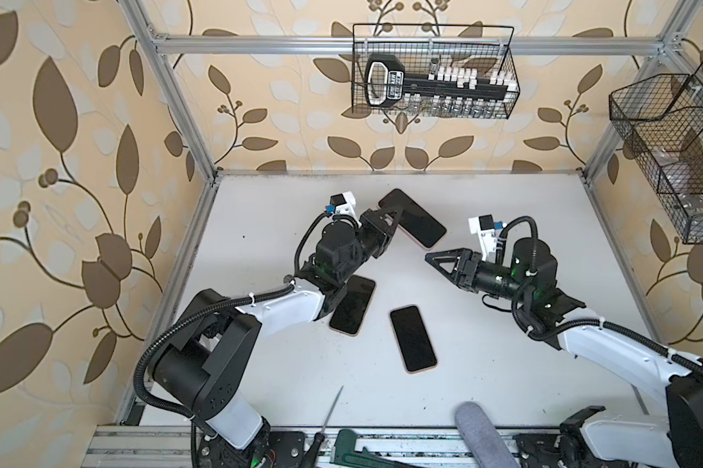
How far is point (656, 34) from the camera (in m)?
0.927
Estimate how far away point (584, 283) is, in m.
0.989
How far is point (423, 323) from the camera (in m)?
0.913
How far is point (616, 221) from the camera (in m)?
1.161
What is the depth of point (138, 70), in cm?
93.0
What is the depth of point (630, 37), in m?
0.928
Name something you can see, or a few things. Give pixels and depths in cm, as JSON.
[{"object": "grey oblong pouch", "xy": [486, 441], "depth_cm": 73.3}, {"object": "black socket set rail", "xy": [387, 83], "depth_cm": 85.2}]
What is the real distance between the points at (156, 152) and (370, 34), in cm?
60.8
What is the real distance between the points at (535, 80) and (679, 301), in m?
0.621
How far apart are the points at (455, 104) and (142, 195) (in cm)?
74.9
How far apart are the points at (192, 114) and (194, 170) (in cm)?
17.9
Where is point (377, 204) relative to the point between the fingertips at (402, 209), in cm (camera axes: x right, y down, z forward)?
-5.1, -1.1, -0.8
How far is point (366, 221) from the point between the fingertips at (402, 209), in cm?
10.9
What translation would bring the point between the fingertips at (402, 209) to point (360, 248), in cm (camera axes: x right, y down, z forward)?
-8.2, 7.3, -9.0
